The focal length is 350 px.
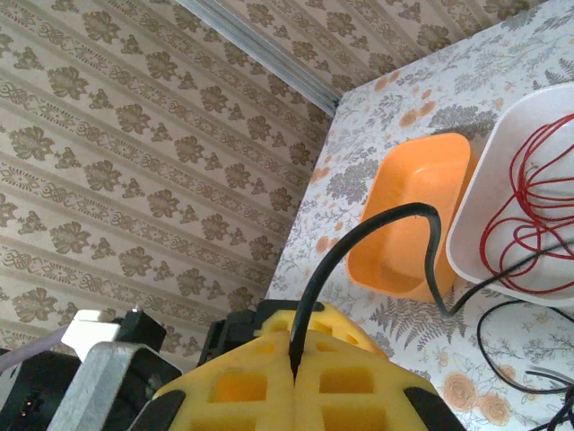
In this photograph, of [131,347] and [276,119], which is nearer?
[131,347]

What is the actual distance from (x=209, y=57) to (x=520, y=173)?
71.5 centimetres

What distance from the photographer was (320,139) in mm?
1014

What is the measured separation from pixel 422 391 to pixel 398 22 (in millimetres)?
780

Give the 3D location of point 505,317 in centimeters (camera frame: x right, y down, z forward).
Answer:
(24.6, 11.6, 39.5)

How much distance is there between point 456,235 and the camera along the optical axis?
1.380ft

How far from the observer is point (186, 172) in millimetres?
818

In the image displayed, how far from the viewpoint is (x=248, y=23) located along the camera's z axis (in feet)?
2.785

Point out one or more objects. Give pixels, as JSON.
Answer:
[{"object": "black cable", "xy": [376, 225]}]

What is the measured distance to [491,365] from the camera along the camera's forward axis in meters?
0.379

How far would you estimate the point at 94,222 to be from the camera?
0.722 metres

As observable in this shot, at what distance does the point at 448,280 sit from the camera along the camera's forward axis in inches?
17.67

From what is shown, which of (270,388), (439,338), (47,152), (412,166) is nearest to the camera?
(270,388)

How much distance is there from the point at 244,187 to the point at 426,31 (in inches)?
20.72

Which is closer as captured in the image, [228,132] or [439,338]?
[439,338]

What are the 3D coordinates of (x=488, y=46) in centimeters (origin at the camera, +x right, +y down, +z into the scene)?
(34.0, -28.9, 59.2)

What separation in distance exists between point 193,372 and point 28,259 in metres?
0.767

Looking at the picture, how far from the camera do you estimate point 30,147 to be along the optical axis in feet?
2.179
